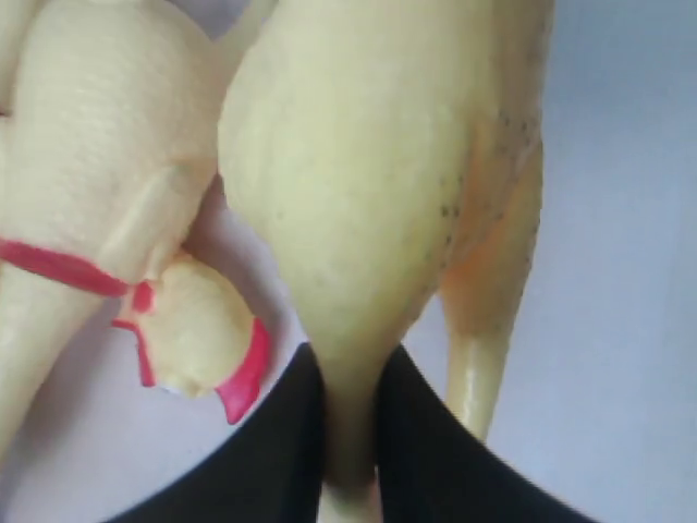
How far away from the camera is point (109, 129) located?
8.01 inches

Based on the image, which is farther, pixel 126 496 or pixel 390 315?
pixel 126 496

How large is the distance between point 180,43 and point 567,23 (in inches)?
7.23

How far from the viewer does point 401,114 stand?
3.42 inches

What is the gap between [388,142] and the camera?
8.7 cm

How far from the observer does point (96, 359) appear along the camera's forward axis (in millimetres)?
274

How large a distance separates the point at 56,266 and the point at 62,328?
0.028 m

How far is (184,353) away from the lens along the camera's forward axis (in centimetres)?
23.4

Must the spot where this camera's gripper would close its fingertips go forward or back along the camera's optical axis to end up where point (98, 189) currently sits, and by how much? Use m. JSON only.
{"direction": "forward", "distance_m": 0.087}

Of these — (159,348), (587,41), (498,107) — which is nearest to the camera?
(498,107)

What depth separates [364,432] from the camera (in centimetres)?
10.0

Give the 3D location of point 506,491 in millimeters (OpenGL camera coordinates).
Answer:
(19, -31, -65)

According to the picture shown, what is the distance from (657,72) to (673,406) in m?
0.151

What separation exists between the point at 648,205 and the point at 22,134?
0.863 feet

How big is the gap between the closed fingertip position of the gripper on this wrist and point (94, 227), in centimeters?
13.8

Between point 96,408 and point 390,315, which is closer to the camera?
point 390,315

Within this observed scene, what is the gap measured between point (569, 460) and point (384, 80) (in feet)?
0.670

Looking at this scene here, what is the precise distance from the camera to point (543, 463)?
0.229 meters

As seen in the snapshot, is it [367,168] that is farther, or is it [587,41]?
[587,41]

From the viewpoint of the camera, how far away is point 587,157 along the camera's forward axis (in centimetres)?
25.2

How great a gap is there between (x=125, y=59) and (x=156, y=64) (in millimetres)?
11

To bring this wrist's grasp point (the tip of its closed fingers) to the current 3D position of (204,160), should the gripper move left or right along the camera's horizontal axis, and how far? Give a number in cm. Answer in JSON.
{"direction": "left", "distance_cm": 6.3}

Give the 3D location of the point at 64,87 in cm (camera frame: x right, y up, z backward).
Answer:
(-10.5, 5.5, -20.1)

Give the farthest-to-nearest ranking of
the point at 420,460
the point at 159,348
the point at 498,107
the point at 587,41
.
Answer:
the point at 587,41 → the point at 159,348 → the point at 498,107 → the point at 420,460

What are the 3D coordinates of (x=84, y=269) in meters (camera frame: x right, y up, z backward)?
(-0.102, -0.013, -0.211)

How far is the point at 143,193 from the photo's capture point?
0.699 feet

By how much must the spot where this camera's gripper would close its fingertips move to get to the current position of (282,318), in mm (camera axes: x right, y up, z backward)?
(-33, -8, -142)
